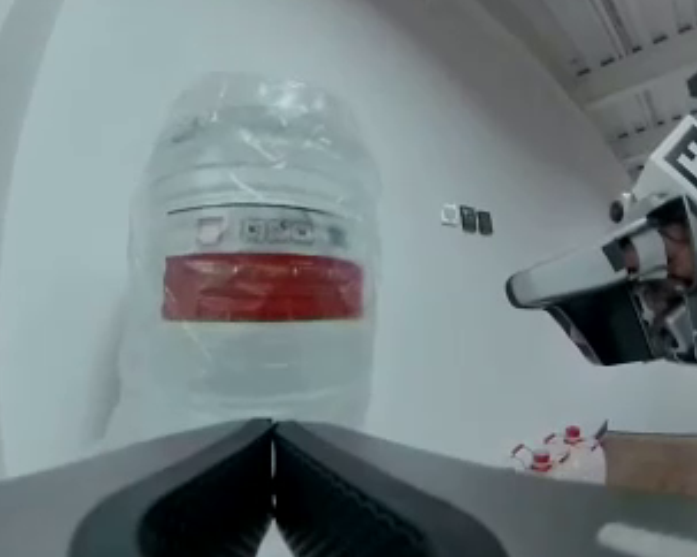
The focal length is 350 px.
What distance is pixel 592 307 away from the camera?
9.65 inches

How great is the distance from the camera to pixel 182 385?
0.904 ft

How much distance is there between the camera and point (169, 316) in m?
0.295

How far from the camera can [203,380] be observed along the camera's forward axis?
0.272 meters

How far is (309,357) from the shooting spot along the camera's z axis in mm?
312

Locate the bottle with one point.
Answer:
(265, 270)

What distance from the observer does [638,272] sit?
0.678 feet
